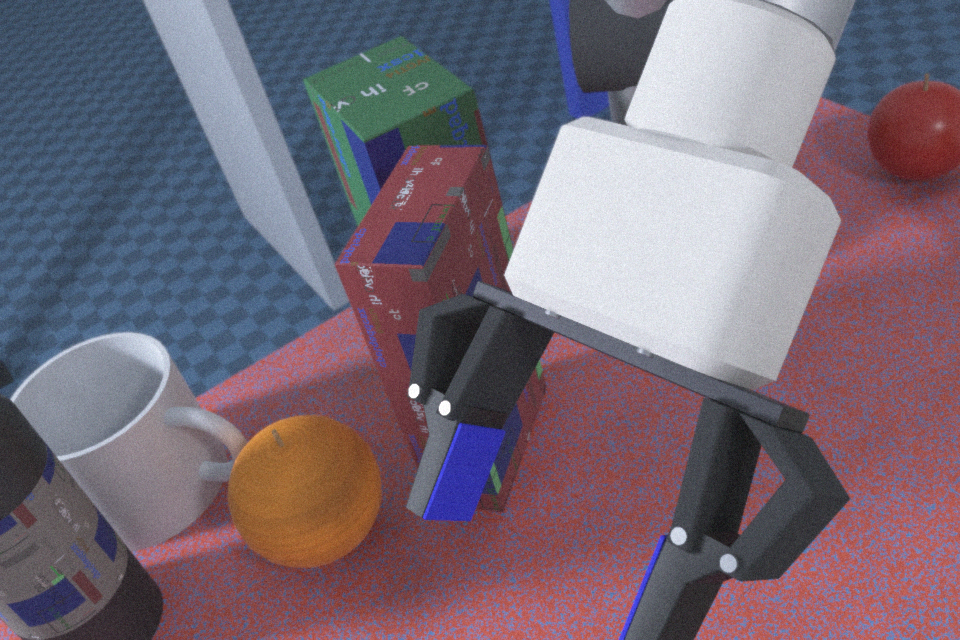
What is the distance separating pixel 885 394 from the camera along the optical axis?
1.575 ft

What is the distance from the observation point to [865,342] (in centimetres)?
50.8

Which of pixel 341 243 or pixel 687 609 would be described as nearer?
pixel 687 609

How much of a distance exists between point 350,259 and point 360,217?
0.195m

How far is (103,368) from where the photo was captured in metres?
0.539

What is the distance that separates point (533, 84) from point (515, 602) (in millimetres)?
2263

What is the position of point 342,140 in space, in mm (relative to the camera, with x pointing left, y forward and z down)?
(74, 514, -96)

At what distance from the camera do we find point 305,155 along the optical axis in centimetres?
255.0

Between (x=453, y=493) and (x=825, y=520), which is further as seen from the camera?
(x=453, y=493)

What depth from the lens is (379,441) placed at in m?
0.531

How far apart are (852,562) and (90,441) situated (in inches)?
16.21

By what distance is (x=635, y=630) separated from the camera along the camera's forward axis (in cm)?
25.8

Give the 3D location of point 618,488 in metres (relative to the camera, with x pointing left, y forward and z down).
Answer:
(-0.068, 0.473, 0.083)

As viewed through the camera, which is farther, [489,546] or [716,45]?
[489,546]

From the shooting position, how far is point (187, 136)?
278.1 cm

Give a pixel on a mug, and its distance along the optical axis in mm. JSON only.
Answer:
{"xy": [146, 456], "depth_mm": 480}

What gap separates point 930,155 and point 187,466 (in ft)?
1.496

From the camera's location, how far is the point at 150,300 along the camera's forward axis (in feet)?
7.246
